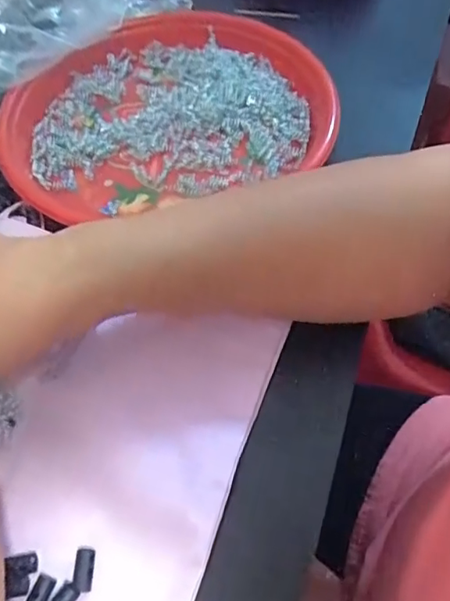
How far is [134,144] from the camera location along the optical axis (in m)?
0.399

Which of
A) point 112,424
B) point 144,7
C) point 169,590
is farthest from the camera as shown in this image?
point 144,7

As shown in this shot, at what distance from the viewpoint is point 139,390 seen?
0.930 feet

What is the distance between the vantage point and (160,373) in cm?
28.6

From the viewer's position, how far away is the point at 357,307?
0.302 meters

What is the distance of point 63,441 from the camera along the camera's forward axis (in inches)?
11.27

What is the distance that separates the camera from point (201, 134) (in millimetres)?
401

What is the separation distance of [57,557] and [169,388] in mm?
98

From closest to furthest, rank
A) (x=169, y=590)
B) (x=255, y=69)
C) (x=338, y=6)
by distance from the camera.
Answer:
(x=169, y=590), (x=255, y=69), (x=338, y=6)

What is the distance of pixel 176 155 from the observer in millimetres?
393

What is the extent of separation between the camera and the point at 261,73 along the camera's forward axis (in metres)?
0.426

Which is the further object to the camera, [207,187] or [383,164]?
[207,187]

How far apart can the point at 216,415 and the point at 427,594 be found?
139mm

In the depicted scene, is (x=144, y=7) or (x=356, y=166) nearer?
(x=356, y=166)

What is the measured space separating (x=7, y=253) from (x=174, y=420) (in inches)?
4.56

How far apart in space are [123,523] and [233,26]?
1.240 feet

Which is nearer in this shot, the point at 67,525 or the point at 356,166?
the point at 67,525

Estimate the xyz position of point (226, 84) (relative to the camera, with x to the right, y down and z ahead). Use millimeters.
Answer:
(1, -162, 413)

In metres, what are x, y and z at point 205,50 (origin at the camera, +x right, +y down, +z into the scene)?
(-0.016, -0.203, 0.446)

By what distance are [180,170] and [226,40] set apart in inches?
5.30

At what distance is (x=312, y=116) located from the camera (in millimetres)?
403

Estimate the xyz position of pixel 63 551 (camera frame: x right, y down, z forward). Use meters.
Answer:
(-0.079, 0.123, 0.264)

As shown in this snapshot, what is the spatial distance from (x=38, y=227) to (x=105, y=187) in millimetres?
56
